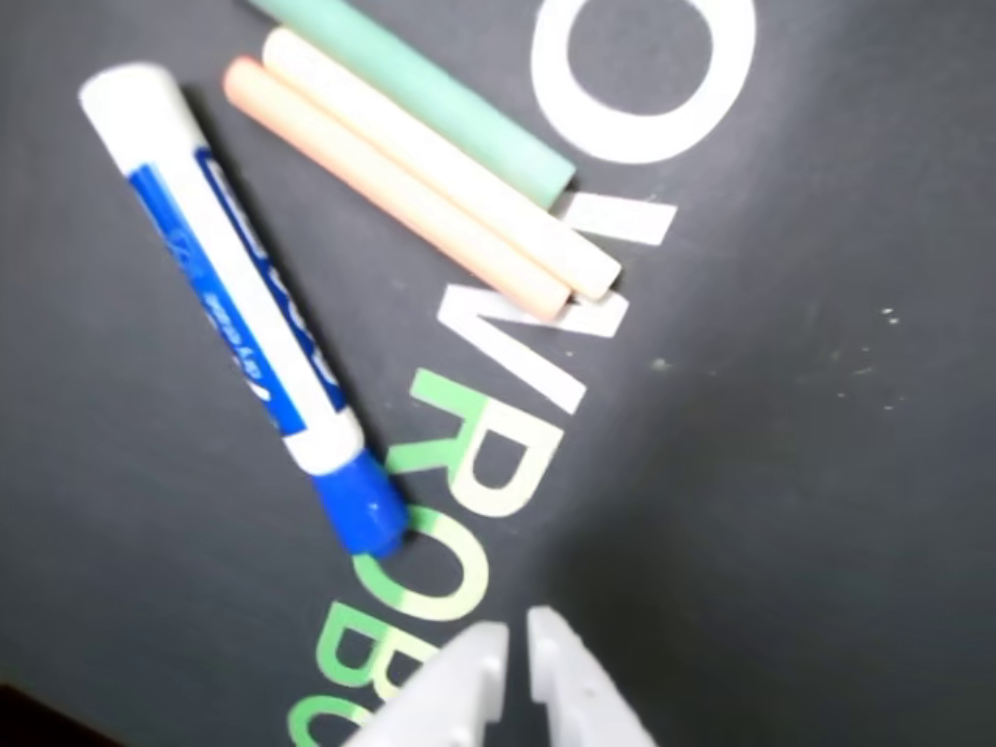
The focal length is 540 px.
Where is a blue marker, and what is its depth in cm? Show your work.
Location: (232, 304)
Opposite edges: (113, 69), (398, 544)
Apparent size = sqrt((398 - 113)^2 + (544 - 69)^2) = 554 px
Real size ≈ 11.8 cm
Depth = focal length * real size / apparent size = 540 * 11.8 / 554 = 11.5 cm
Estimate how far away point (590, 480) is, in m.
0.135
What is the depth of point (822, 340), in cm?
11.3
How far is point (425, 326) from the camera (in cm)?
12.8
